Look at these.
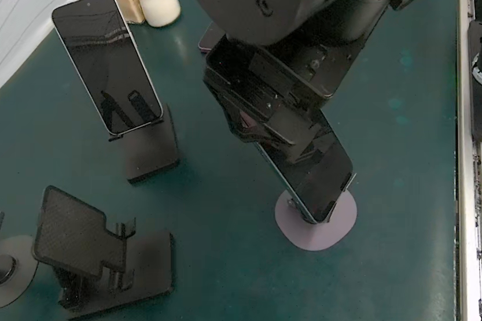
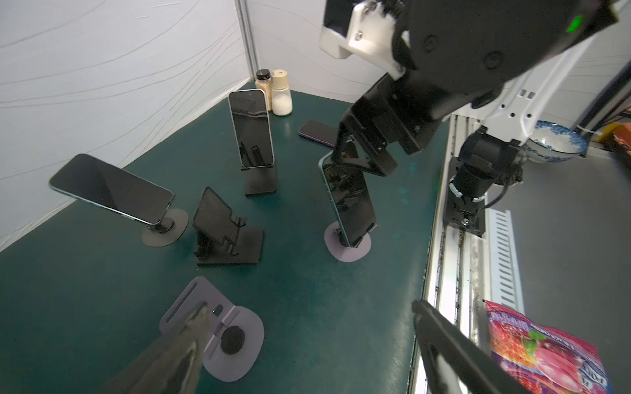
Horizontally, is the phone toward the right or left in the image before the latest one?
Left
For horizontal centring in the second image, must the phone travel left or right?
Right
